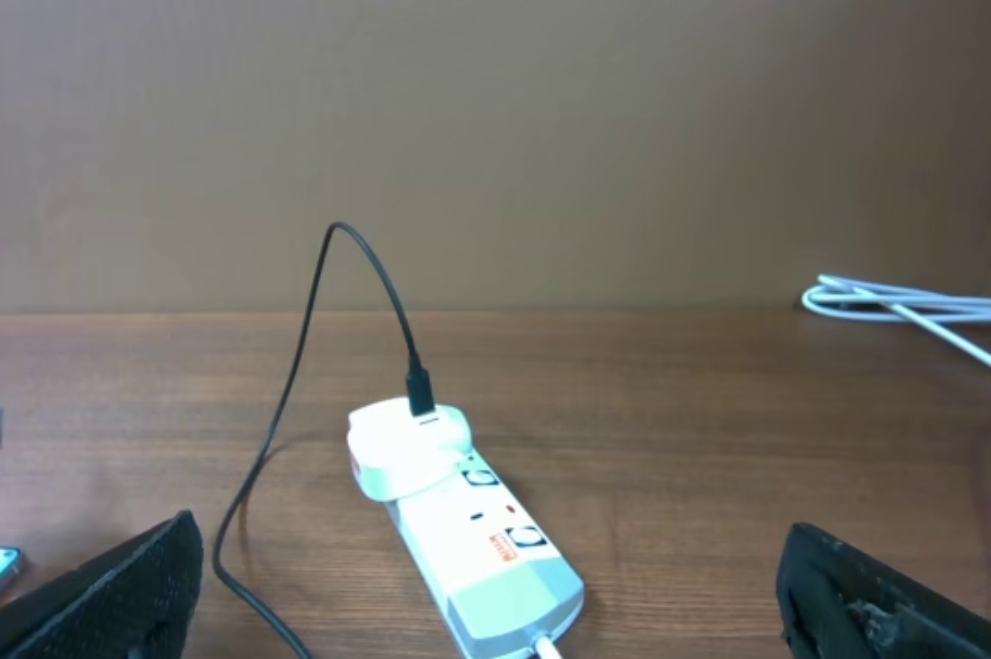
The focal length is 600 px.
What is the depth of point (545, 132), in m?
0.57
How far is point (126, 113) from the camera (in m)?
0.57
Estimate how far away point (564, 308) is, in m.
0.64
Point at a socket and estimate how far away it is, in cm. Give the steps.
Pixel: (458, 537)
Edges: (432, 595), (541, 529)
Size in pixels = √((541 - 432)² + (595 - 529)²) = 127 px
Real size ≈ 6.5 cm
Depth = focal length × real size / size in pixels = 600 × 6.5 / 127 = 30.7 cm
